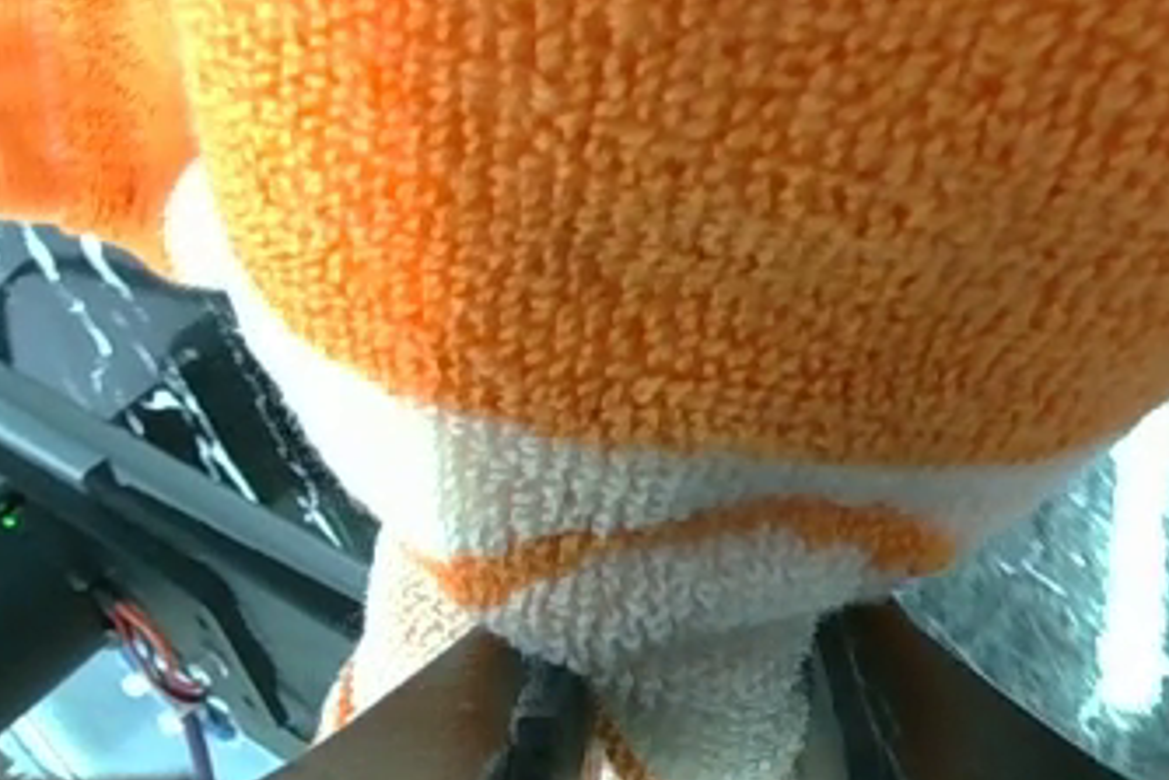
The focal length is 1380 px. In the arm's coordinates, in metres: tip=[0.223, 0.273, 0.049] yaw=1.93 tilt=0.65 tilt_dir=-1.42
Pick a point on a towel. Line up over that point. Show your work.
Towel: at (740, 19)
Spot straight below the gripper: (898, 343)
Error right in the picture ~ 0.028 m, after correcting for the viewing angle (in raw pixels, the point is left of the landing spot)
Error up in the picture ~ 0.086 m
Picture right, in the arm's axes = (cos(yaw), sin(yaw)) = (cos(1.93), sin(1.93)) = (-0.352, 0.936)
Picture up, in the arm's axes = (-sin(yaw), cos(yaw)) = (-0.936, -0.352)
Move = error right * picture right + error up * picture up = 0.028 * (-0.352, 0.936) + 0.086 * (-0.936, -0.352) = (-0.090, -0.004) m
Goal = tip + move = (0.223, 0.273) + (-0.090, -0.004) = (0.133, 0.269) m
Length of the move = sqrt((-0.090)**2 + (-0.004)**2) = 0.090 m
Lined up to begin with (within 0.02 m)? 0.090 >= 0.02, so no
